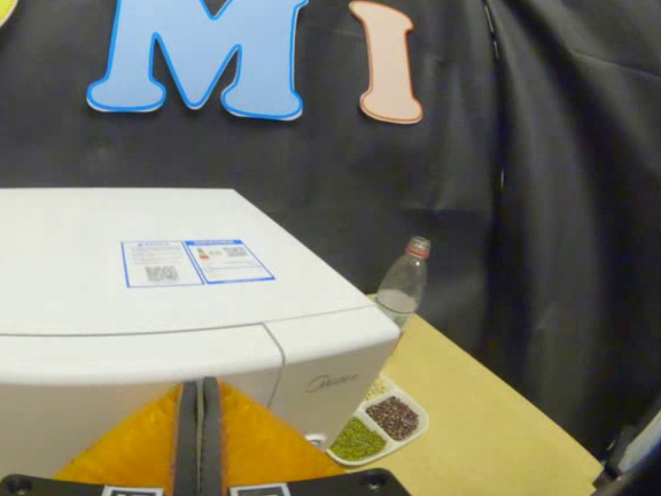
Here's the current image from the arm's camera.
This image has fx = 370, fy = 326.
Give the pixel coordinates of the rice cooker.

No rice cooker in this image

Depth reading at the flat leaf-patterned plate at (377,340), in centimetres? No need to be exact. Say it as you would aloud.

No flat leaf-patterned plate visible

Determine whether the spot at (337,478) is located at a distance greater than 6 centimetres from the camera. Yes or no?

Yes

Locate a white microwave with one point.

(53,287)

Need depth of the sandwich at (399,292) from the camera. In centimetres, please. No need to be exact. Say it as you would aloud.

Sandwich not found

